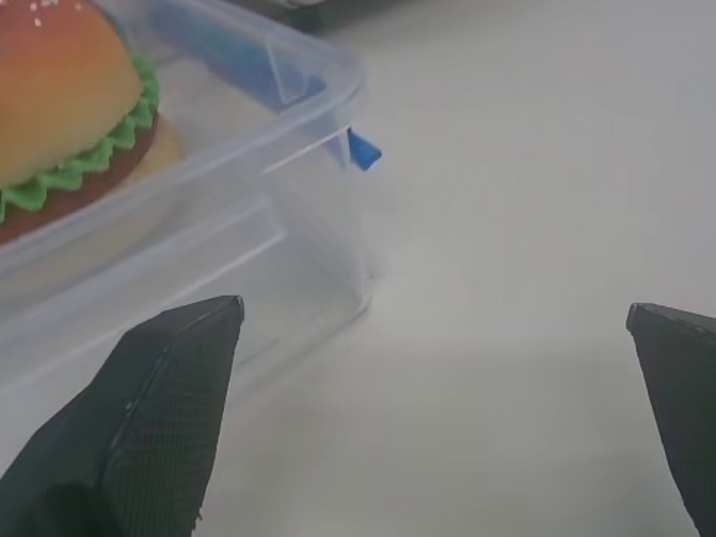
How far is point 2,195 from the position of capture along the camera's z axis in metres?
0.166

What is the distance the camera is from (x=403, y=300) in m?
0.153

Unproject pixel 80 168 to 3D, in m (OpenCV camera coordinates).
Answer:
(-0.080, -0.029, 0.171)

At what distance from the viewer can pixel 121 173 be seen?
0.600 ft

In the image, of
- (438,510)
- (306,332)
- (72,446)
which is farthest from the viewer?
(306,332)

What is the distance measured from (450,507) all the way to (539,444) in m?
0.022

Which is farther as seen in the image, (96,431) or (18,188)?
(18,188)

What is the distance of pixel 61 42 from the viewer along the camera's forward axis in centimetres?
16.6

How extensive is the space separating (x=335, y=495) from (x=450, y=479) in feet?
0.077

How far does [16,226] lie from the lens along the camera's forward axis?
170 millimetres

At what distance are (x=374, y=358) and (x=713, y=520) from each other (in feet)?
0.272

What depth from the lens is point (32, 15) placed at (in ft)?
0.546

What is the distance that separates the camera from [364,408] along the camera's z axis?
131mm

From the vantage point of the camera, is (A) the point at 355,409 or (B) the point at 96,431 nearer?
(B) the point at 96,431

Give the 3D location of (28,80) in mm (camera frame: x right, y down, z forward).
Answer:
(-88, -51, 160)

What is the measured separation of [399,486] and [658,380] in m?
0.055

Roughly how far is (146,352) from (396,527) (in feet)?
0.207

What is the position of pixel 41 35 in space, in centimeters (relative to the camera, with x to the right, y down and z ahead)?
(-8.7, -6.4, 16.4)

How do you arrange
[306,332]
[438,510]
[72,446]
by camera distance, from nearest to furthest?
[72,446] → [438,510] → [306,332]

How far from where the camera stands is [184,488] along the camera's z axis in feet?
0.244

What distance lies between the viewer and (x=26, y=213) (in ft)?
0.557

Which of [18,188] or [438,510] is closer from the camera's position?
[438,510]

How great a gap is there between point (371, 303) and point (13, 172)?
0.104 meters
